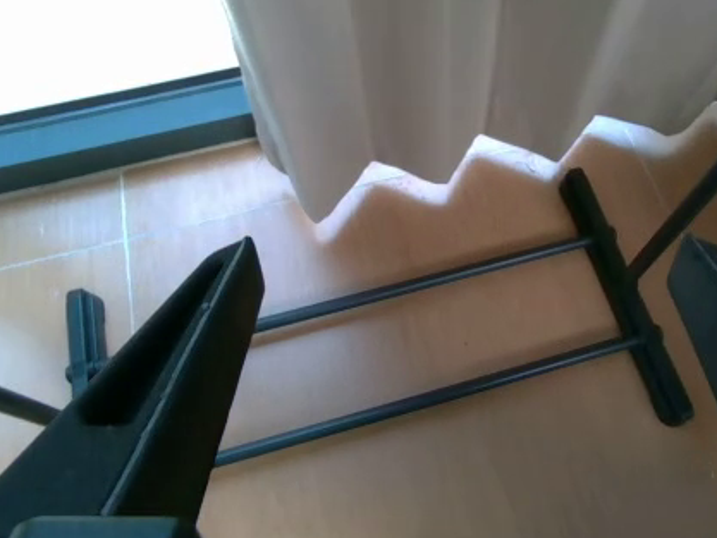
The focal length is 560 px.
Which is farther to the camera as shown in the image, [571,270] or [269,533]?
[571,270]

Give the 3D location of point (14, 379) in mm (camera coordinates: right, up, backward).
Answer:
(-461, -150, -825)

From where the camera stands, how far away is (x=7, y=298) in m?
0.88

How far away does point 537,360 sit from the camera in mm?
772

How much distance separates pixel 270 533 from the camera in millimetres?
710

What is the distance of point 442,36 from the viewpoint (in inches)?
24.32

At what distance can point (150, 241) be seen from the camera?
0.90 m

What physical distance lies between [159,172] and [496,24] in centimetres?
57.3

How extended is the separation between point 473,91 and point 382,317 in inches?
13.38

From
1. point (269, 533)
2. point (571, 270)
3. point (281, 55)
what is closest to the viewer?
point (281, 55)

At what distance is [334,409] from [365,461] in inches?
3.16

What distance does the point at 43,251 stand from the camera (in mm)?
910

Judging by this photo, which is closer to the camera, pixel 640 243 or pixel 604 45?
pixel 604 45

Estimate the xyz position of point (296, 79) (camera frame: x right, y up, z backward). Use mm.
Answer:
(-64, 205, -630)

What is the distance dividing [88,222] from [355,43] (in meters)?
0.52

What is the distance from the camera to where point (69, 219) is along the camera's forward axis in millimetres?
930

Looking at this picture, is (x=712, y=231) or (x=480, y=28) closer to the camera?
(x=480, y=28)

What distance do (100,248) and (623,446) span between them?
0.80m

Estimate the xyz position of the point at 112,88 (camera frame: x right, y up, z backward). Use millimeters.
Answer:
(-376, 280, -935)

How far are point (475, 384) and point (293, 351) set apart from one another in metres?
0.26

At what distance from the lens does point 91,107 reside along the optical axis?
0.95m

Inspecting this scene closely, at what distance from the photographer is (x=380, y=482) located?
0.72 meters

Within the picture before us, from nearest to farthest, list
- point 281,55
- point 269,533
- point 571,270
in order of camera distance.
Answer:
point 281,55
point 269,533
point 571,270
